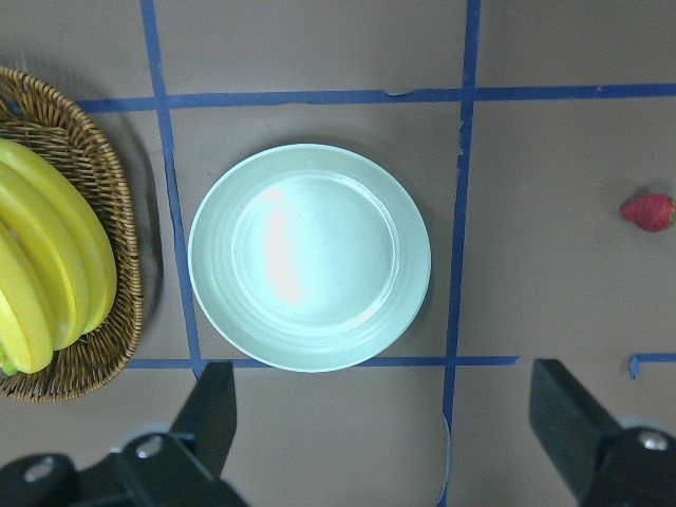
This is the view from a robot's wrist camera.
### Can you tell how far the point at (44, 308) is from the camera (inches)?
13.2 inches.

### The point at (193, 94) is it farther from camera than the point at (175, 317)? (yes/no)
No.

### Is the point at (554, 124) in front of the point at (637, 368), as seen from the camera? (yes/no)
Yes.

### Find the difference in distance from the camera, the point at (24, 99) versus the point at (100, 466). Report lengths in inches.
10.4 inches.

